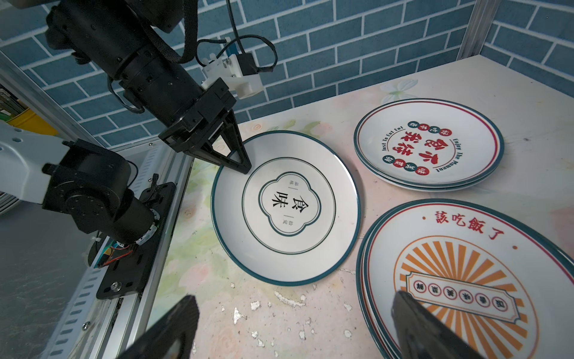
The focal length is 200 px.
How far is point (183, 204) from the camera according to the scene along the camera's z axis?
0.387 metres

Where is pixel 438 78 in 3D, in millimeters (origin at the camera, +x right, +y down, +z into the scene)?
(333, -235, 460)

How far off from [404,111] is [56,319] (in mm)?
647

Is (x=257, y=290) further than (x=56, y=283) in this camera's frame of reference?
No

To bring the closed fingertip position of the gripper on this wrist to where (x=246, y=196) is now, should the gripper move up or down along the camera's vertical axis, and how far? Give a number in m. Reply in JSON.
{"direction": "up", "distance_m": 0.040}

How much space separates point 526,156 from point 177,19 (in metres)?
0.460

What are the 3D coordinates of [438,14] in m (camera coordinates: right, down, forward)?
(0.335, -0.372, 0.462)

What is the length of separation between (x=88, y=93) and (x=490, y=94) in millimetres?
871

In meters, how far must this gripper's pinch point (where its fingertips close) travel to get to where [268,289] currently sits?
0.179

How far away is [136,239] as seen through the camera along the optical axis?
1.054 ft

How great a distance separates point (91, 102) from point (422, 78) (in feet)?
2.617

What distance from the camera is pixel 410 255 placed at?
22.7 centimetres

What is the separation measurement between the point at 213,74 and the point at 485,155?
0.383 meters

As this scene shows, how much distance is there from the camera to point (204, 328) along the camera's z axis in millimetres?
245

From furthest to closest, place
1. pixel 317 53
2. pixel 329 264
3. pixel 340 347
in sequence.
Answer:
pixel 317 53 > pixel 329 264 > pixel 340 347

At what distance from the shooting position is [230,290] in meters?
0.267

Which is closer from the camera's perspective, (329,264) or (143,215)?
(329,264)

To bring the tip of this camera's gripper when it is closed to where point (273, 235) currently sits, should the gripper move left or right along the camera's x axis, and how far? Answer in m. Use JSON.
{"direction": "left", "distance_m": 0.022}

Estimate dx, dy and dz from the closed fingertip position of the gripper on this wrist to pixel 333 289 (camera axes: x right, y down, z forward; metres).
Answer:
(0.051, 0.063, 0.147)

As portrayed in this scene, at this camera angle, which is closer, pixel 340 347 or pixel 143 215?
pixel 340 347

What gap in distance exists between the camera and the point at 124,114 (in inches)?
20.58

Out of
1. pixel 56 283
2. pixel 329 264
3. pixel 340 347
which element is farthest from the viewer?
pixel 56 283

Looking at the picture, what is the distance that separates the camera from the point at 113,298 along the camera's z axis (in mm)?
290

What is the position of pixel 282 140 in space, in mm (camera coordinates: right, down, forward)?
(-12, -63, 287)

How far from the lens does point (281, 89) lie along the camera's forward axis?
528 millimetres

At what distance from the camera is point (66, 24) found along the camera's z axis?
0.146 meters

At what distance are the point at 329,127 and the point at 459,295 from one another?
0.332m
